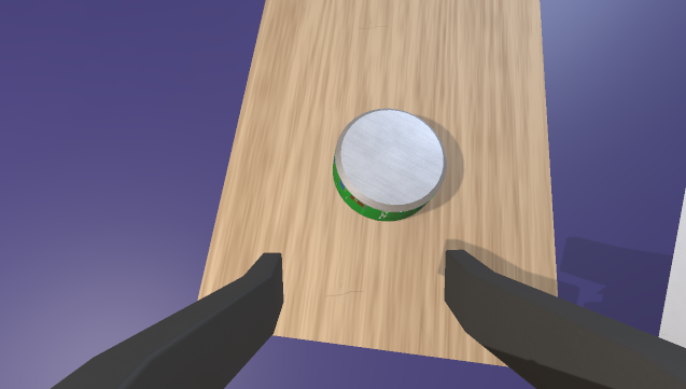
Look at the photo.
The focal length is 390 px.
**In terms of distance to the camera, which is greater: the spot at pixel <281, 11> or the spot at pixel <325, 370>? Answer in a sentence.**
The more distant is the spot at pixel <281, 11>.

**What is the depth value of the can at <388, 164>? Answer in a sentence.**
I'd estimate 28.7 cm.

**which of the spot at pixel <307, 335> and the spot at pixel <610, 74> does the camera see from farther away
Answer in a sentence.**
My answer is the spot at pixel <610, 74>.

**What distance is the spot at pixel <59, 250> from the camera at? Tell me briefly.**
Maybe 27.7 cm.

**Guess how far the spot at pixel <435, 371> is from the lens. Answer in a sentence.**
The camera is 27.6 cm from the spot at pixel <435, 371>.

**Looking at this photo, what's the depth of the spot at pixel <35, 362>? Tell me briefly.**
About 25.2 cm.

